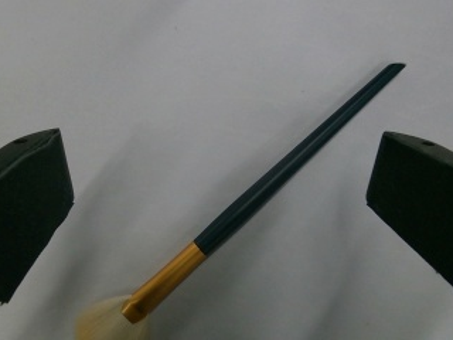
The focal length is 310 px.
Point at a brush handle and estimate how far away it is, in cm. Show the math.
Pixel: (238, 213)
Opposite edges: (200, 248), (399, 64)
Size in the image = sqrt((399 - 200)**2 + (248 - 64)**2) = 271 px
True size ~ 10.9 cm
Depth = focal length * true size / size in the image = 310 * 10.9 / 271 = 12.5 cm
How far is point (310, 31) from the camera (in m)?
0.127
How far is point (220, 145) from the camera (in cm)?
12.0
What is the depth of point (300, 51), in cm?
12.6
